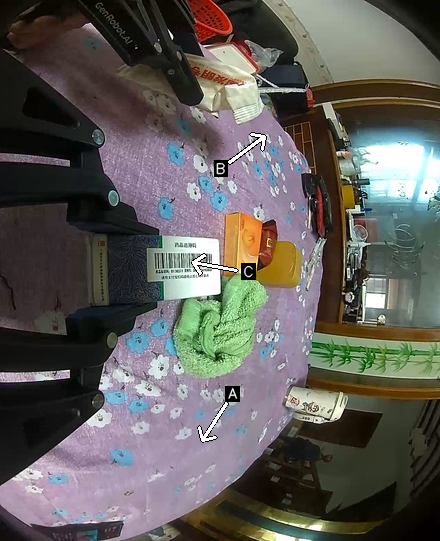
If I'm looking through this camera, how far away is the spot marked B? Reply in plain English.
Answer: The distance between the camera and the spot marked B comes out to 13.1 inches.
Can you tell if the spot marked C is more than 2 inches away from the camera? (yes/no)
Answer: yes
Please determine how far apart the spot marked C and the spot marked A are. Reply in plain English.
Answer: Measured point to point, the spot marked C and the spot marked A are 10.9 inches apart.
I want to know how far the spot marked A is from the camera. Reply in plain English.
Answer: The spot marked A is at a depth of 8.9 inches.
